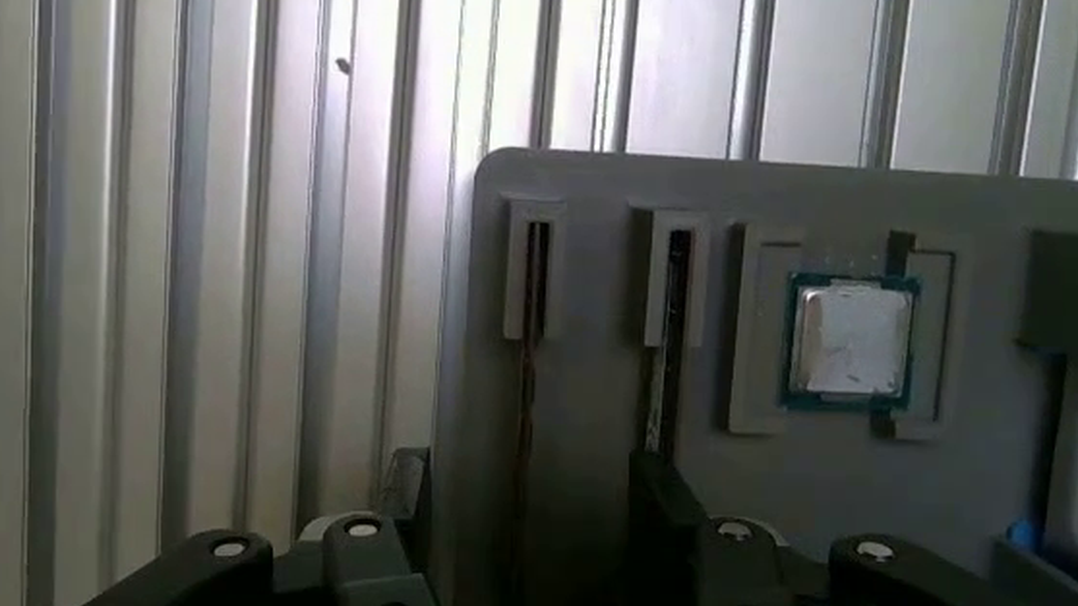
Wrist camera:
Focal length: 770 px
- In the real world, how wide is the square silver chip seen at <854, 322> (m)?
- The square silver chip seen at <854, 322>: about 0.032 meters.
